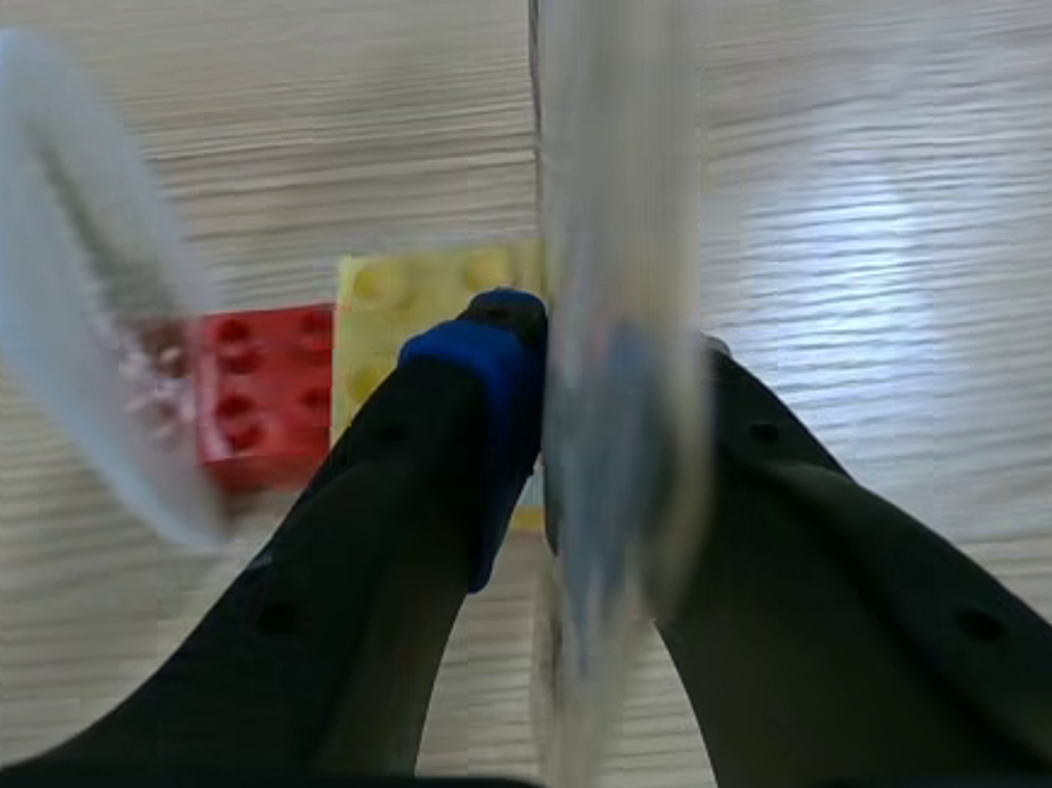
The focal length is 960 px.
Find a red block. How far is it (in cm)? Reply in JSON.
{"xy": [265, 362], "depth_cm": 18.7}
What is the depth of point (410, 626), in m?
0.086
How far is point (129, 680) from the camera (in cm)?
18.8
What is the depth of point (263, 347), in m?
0.187
